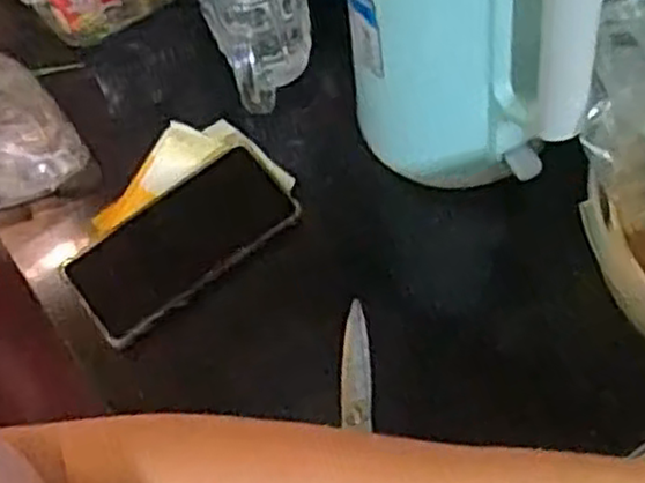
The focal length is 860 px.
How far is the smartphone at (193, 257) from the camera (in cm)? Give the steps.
Opposite edges: (89, 310), (273, 178)
Physical size across the view ≈ 16.0 cm
Apparent size = sqrt((273 - 89)^2 + (310 - 178)^2) = 226 px
Depth = focal length * physical size / apparent size = 860 * 16.0 / 226 = 60.9 cm
